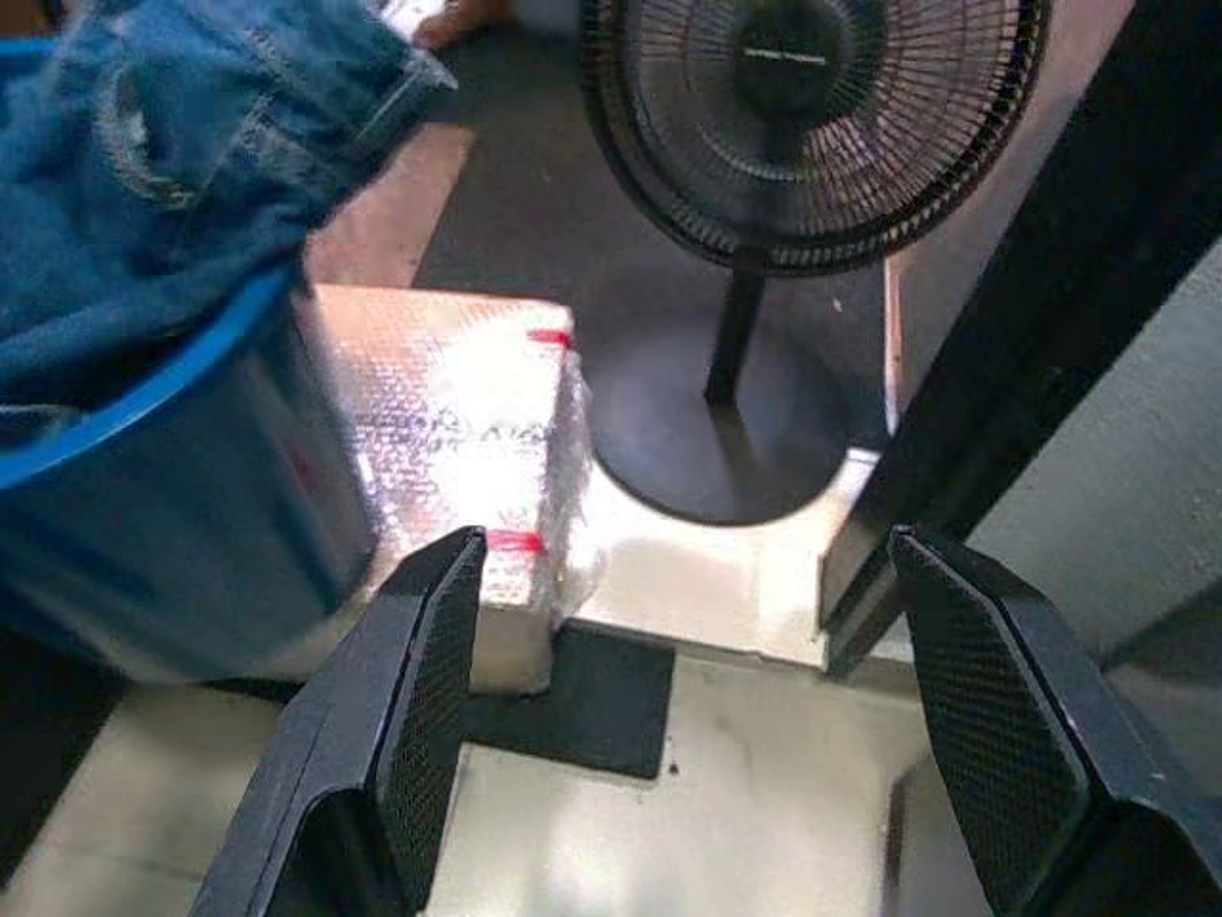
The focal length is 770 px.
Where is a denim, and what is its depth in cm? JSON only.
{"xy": [188, 134], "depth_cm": 28.4}
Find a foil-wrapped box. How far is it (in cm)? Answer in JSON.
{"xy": [461, 390], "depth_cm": 65.3}
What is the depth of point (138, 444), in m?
0.285
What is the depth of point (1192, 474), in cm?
40.4
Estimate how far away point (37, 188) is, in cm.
30.3
